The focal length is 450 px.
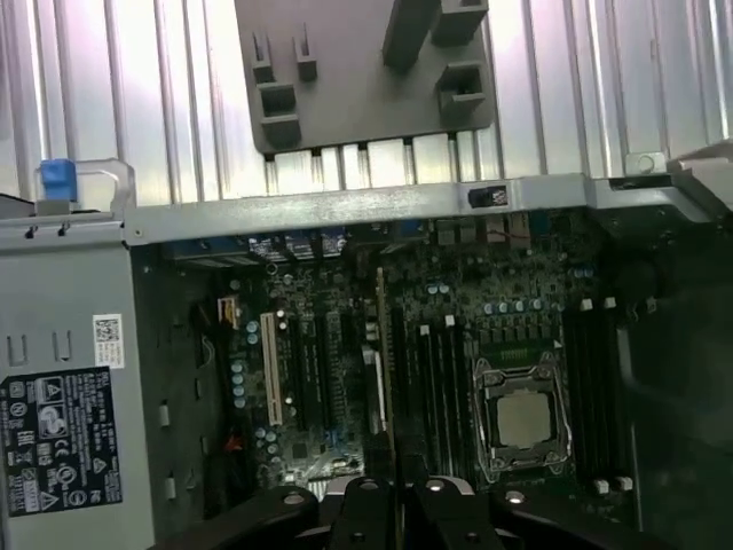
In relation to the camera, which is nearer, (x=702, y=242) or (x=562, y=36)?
(x=702, y=242)

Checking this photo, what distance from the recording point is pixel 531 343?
37.7 cm

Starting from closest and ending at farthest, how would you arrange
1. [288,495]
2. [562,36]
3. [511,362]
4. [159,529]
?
[288,495] → [159,529] → [511,362] → [562,36]

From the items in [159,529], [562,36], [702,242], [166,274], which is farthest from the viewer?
[562,36]

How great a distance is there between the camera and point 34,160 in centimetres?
36.7

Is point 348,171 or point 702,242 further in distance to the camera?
point 348,171

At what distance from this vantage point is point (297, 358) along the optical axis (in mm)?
356

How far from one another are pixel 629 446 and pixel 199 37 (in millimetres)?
500

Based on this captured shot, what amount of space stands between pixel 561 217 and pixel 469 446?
20.0cm

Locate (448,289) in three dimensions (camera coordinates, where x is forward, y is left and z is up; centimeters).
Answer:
(36.3, -6.6, -0.7)

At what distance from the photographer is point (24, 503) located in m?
0.205

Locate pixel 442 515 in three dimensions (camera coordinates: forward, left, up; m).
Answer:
(0.100, -0.017, -0.052)

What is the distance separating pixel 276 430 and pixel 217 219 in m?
0.208

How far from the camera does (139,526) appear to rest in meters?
0.210

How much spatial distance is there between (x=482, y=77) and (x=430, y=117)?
5.4 centimetres

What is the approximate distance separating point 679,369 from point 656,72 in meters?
0.273

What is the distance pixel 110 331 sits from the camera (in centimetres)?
21.0

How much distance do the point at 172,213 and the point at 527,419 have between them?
0.308 metres

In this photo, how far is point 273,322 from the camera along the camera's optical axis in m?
0.345

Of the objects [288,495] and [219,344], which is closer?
[288,495]

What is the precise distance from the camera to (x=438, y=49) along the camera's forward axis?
38.9cm

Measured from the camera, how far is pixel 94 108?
37.1 centimetres

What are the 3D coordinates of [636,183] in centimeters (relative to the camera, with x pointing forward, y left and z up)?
(24.6, -14.8, 5.3)
